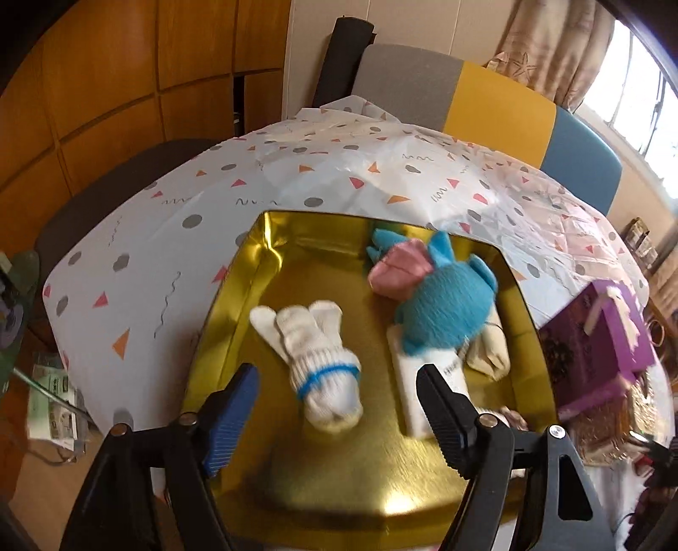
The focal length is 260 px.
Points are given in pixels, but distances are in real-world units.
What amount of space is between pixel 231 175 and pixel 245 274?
27.0 centimetres

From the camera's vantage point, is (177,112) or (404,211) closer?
(404,211)

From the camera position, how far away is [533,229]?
0.474 metres

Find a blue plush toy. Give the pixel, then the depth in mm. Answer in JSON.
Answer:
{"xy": [449, 305], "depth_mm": 161}

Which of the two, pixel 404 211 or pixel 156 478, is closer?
pixel 156 478

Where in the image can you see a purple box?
[602, 343]

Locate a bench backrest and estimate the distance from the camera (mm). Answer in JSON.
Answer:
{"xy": [487, 102], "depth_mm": 584}

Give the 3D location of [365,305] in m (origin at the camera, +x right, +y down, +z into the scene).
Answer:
(0.028, 0.009, 0.251)

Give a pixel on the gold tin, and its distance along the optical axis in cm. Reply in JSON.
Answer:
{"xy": [254, 271], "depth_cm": 26.0}

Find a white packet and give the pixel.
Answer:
(411, 385)

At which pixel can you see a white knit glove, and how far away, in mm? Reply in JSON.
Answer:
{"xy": [316, 358], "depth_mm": 168}

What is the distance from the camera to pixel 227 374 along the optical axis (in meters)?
0.192

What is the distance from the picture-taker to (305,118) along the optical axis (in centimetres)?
70.1

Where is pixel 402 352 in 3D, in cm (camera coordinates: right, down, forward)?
(5.2, 4.5, 19.9)

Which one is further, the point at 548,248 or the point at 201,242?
the point at 548,248

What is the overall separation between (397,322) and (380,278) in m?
0.043

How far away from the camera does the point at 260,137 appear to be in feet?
1.800

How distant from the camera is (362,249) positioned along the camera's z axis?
28.7 cm

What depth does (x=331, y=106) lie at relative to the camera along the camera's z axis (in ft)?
2.654

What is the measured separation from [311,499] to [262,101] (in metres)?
1.420

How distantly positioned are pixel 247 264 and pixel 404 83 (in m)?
0.911

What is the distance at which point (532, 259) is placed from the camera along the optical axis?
35.6cm

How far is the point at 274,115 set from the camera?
1.120 m
